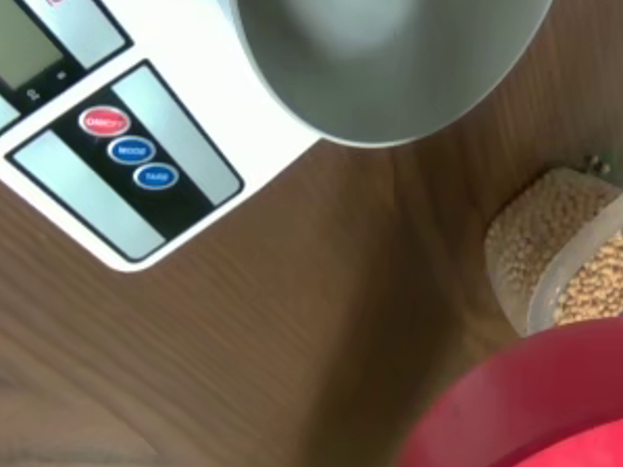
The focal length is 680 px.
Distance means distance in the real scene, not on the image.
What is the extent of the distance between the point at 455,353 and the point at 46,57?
35.6cm

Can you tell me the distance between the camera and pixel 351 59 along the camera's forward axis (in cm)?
23.9

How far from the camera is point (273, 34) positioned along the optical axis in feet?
0.705

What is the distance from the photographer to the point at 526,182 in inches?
16.53

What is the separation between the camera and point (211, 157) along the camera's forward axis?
26.4cm

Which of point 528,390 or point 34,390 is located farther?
point 34,390

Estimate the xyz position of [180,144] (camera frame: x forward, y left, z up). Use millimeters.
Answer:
(256, 46, 31)

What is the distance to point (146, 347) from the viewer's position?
0.326 m

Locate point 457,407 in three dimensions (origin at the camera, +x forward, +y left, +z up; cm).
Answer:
(8.2, -1.8, -2.2)

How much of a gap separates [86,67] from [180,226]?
0.074 metres

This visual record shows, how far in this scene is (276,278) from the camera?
1.137 feet

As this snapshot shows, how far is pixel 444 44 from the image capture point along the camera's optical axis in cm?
23.9

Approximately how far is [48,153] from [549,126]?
28.5cm

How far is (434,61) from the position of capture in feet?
0.781

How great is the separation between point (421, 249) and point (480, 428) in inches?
12.88

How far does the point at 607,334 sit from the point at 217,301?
267 millimetres

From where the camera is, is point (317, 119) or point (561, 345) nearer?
point (561, 345)

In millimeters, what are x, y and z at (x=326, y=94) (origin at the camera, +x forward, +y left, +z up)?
(218, -5, 43)

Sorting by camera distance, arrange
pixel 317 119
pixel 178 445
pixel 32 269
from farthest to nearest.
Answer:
pixel 178 445 > pixel 32 269 > pixel 317 119

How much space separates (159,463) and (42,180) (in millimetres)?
195

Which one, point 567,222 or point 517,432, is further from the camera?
point 567,222

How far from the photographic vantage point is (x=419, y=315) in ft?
1.429

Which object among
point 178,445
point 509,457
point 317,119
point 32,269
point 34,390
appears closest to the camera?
point 509,457
